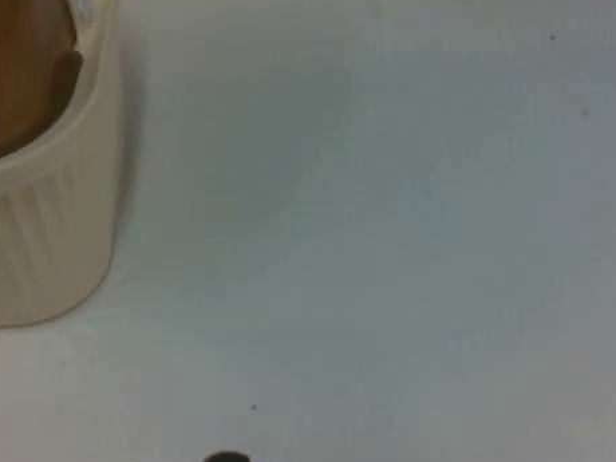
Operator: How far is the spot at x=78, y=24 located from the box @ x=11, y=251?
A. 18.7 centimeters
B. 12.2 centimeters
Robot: B
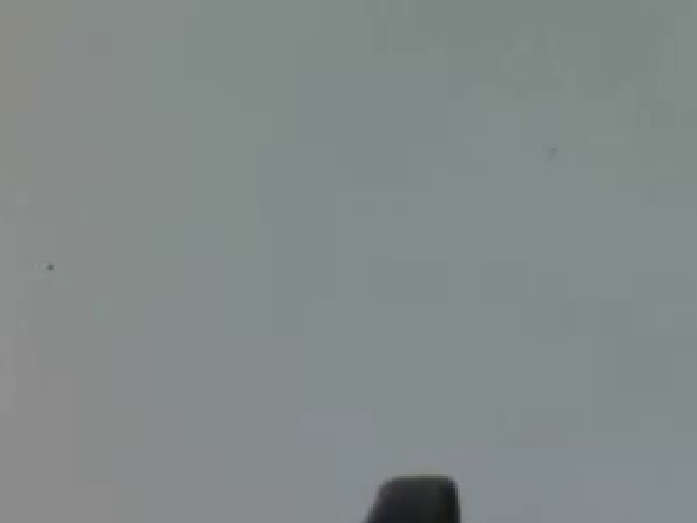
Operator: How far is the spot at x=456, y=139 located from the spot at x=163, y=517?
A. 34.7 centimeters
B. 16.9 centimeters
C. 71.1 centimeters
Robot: B
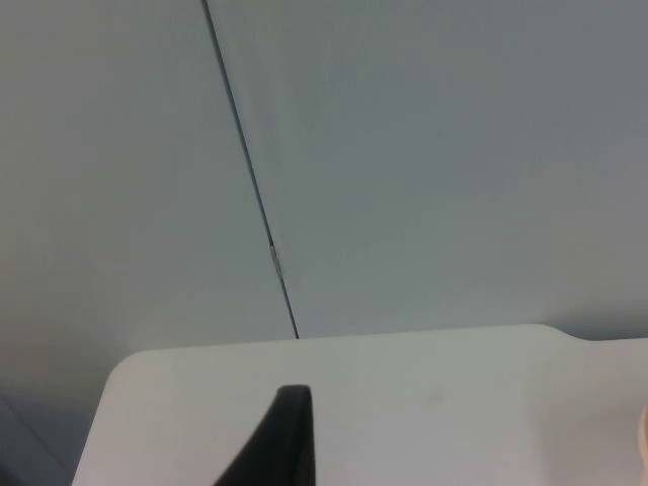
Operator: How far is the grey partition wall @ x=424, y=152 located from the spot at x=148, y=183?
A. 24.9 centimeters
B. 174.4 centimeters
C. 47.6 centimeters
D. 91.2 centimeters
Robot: A
